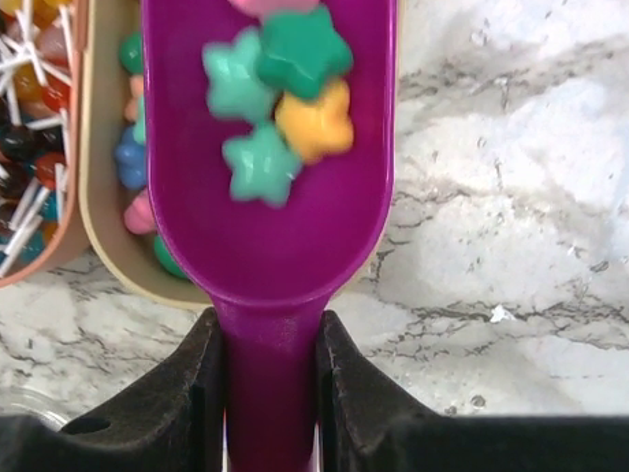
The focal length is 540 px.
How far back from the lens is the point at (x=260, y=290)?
about 12.5 centimetres
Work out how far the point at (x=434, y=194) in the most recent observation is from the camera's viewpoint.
about 21.6 centimetres
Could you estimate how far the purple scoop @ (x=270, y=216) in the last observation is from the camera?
about 14.1 centimetres
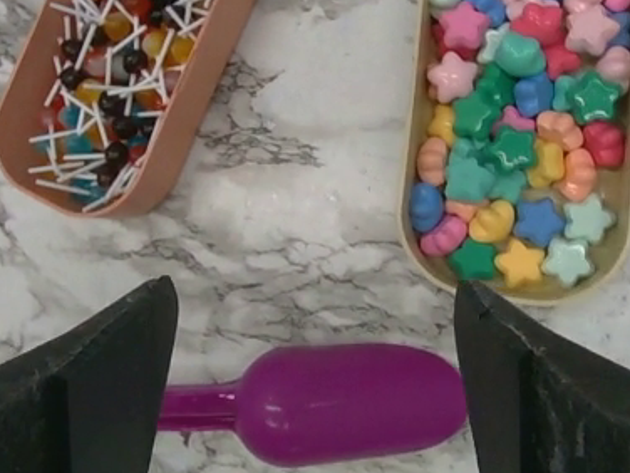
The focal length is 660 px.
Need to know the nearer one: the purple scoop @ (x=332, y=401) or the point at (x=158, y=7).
the purple scoop @ (x=332, y=401)
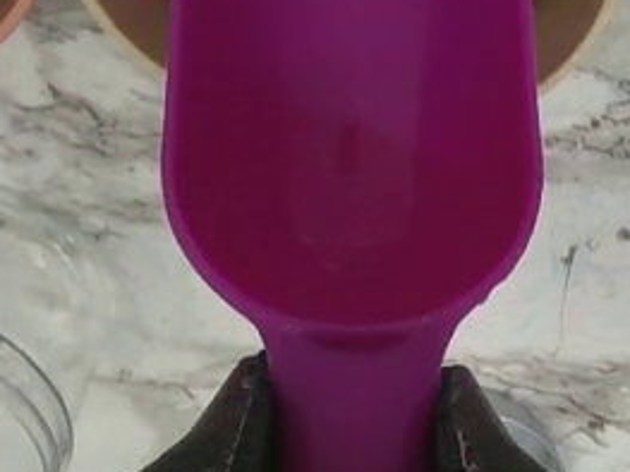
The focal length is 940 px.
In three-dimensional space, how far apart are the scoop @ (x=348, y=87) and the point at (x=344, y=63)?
about 0.4 centimetres
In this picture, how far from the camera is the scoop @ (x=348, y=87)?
about 15.7 centimetres
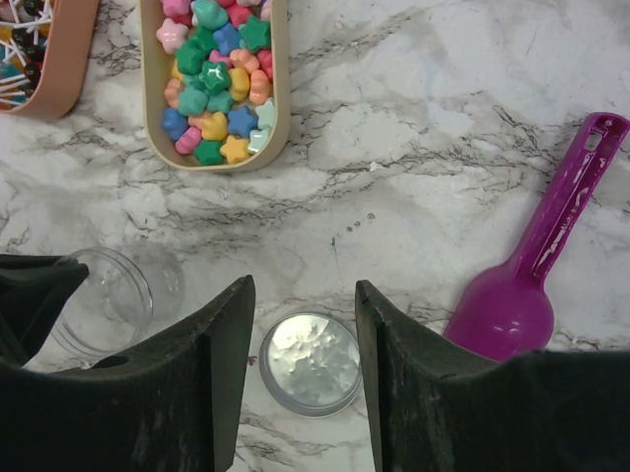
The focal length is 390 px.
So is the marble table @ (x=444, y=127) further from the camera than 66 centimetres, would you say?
no
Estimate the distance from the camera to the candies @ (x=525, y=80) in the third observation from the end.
about 30.4 centimetres
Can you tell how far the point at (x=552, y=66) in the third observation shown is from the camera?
about 18.1 centimetres
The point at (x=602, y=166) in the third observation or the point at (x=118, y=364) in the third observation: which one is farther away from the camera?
the point at (x=118, y=364) in the third observation
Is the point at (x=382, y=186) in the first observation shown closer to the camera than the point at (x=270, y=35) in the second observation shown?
yes
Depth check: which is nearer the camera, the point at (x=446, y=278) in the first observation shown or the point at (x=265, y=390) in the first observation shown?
the point at (x=265, y=390) in the first observation shown
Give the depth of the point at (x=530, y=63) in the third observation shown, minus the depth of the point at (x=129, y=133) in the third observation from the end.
-21.9 centimetres
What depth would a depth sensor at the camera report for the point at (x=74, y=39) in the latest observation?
about 31.2 centimetres
